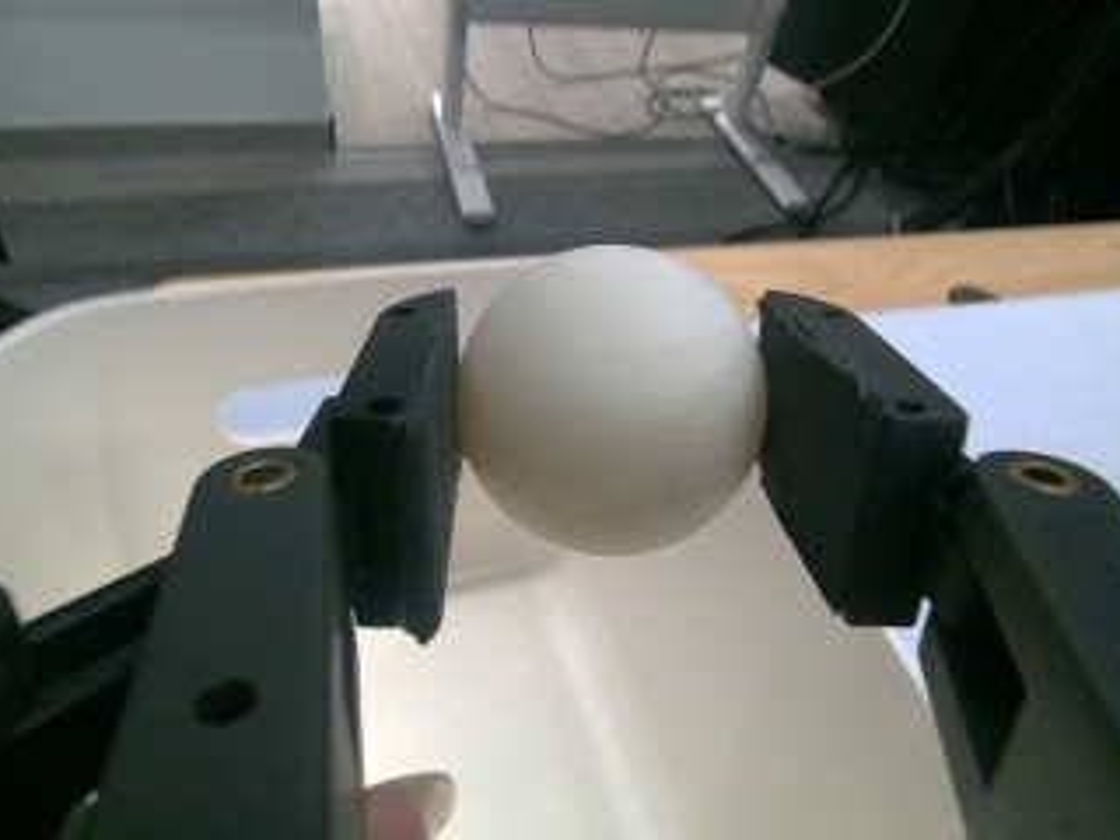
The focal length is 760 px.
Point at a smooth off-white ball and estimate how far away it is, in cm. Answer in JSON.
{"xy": [614, 376], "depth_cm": 10.1}
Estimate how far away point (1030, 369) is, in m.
0.472
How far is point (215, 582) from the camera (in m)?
0.063
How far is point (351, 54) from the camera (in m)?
2.097
